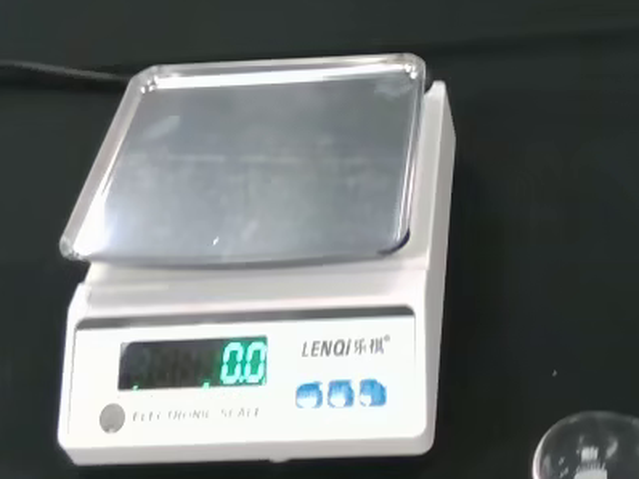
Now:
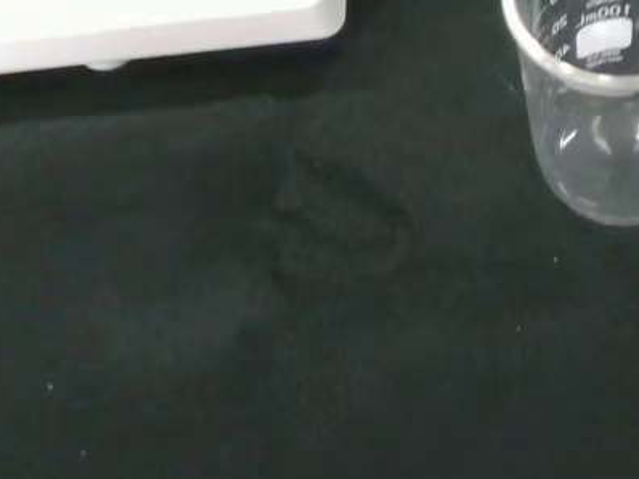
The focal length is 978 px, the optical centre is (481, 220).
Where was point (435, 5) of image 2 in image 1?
[489, 437]
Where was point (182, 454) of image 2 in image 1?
out of view
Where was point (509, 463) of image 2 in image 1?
out of view
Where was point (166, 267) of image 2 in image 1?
out of view
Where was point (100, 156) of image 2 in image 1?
out of view
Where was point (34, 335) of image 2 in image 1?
out of view
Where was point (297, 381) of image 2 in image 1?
out of view
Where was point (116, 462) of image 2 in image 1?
out of view
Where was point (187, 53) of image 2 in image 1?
[332, 456]
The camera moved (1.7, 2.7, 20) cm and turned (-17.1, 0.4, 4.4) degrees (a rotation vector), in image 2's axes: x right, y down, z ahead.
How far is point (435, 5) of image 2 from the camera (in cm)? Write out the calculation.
Same point in image 1: (489, 437)
Lens distortion: small
With the camera's turn undone = (489, 437) rotated by (17.1, -0.4, -4.4) degrees = (487, 141)
Shift in y = 141 - 5 = 136 px
Pixels from centre = 141 - 220 = -79 px
Depth = (focal length · move down - pixels from centre · move ahead) / shift = (978 · 2.7 - (-79) · 20) / 136 = (2640.6 - (-1580)) / 136 = 4220.6 / 136 = 31.0 cm
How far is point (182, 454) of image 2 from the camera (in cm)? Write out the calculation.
Same point in image 1: out of view, so can't triangulate
Depth by eye ≈ 25.4 cm
